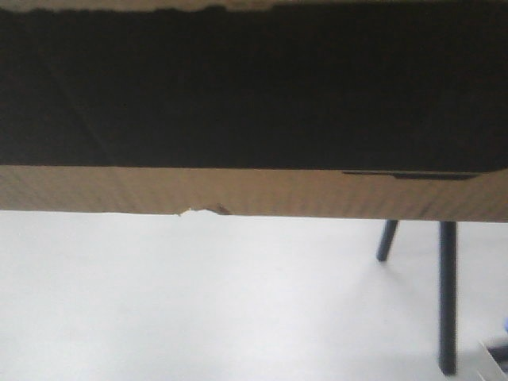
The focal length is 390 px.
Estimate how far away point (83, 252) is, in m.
1.744
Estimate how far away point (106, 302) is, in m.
1.439
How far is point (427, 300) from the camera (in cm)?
138.2
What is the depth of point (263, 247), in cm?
174.0
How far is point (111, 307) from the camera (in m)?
1.403
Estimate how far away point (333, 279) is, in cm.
150.2
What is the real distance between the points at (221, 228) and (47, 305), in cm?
79.8
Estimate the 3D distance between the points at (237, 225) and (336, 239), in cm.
48.4
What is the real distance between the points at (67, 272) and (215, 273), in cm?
60.4
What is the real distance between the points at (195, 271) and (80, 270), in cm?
49.4
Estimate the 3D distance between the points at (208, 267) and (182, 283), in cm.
13.6
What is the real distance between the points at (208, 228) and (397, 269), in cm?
87.8
